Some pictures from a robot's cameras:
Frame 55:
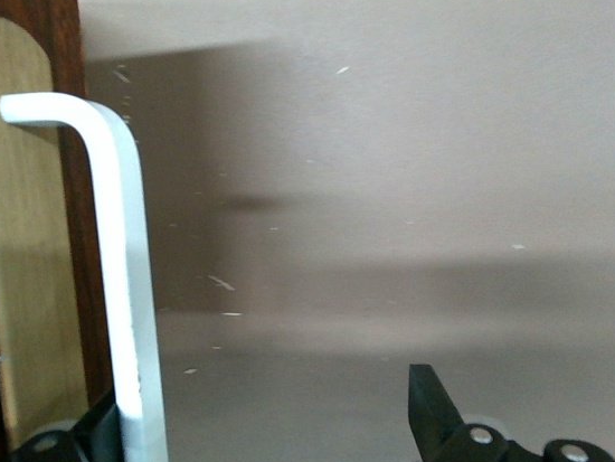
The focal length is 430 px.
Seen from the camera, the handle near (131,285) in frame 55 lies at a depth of 113mm.
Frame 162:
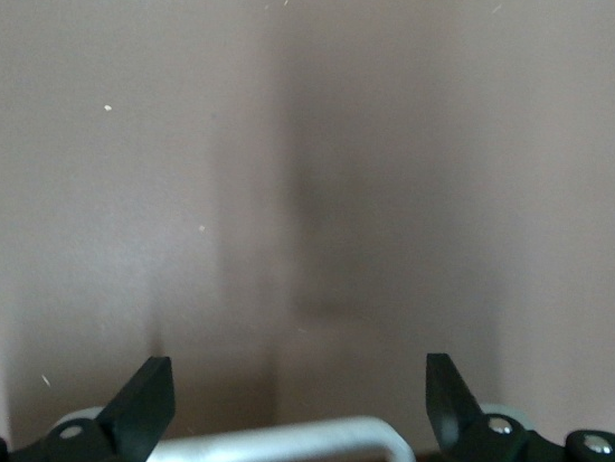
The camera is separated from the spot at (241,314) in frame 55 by 275mm.
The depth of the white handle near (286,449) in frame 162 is 243mm.
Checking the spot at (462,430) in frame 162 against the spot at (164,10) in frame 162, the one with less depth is the spot at (462,430) in frame 162.
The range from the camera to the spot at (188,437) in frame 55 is 293mm.
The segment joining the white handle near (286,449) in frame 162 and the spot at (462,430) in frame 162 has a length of 157mm.
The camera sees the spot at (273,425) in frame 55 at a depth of 282mm.
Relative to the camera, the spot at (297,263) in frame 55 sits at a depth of 264mm.
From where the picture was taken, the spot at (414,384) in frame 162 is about 338mm away.
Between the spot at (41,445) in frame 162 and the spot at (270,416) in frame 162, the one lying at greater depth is the spot at (270,416) in frame 162.
